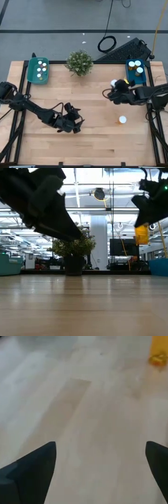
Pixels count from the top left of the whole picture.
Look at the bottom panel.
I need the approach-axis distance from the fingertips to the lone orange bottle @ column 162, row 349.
Approximately 19.9 cm.
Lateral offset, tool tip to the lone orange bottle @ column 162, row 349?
Estimate: 12.1 cm to the right.
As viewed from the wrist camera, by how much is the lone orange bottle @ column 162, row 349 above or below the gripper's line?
Should be 8.4 cm up.
